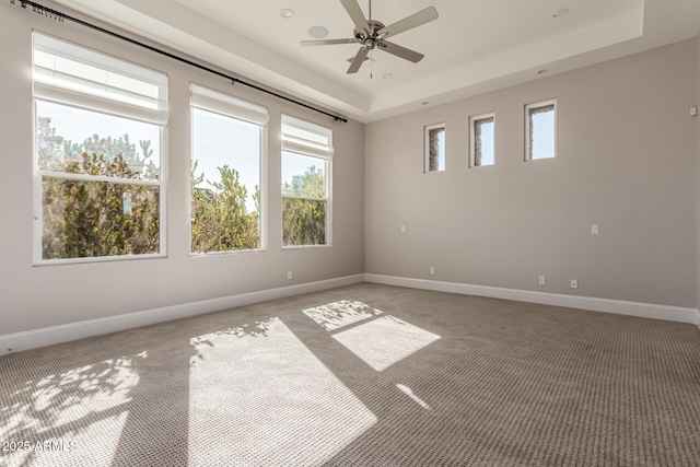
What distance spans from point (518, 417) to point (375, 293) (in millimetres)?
3787

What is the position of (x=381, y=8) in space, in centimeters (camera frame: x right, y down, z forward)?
(33, -241, 384)

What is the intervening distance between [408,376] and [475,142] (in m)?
4.34

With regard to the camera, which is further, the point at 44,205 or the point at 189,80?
the point at 189,80

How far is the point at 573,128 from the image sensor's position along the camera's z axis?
187 inches

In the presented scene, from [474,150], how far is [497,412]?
4521 millimetres

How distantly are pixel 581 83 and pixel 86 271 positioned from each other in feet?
20.2

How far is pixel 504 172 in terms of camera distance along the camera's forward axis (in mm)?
5375

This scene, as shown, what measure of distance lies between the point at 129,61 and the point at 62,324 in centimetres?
273

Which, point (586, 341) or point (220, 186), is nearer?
point (586, 341)

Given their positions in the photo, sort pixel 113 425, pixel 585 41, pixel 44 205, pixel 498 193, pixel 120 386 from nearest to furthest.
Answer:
pixel 113 425 → pixel 120 386 → pixel 44 205 → pixel 585 41 → pixel 498 193

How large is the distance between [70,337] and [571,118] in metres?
6.27

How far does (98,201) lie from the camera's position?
366cm

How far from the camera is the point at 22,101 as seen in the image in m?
3.14

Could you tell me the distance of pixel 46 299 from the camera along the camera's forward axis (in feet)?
10.7

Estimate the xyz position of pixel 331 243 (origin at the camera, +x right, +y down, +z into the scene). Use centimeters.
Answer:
(-32, 18, 639)

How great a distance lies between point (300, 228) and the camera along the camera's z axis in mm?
5879

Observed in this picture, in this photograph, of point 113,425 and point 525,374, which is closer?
point 113,425

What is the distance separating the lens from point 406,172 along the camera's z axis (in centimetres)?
650

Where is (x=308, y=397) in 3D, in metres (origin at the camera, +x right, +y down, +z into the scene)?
(-0.26, 1.05, 2.29)

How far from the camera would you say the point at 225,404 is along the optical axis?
220 centimetres

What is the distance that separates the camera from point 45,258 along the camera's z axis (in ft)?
10.9

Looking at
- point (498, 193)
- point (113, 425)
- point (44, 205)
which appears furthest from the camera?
point (498, 193)
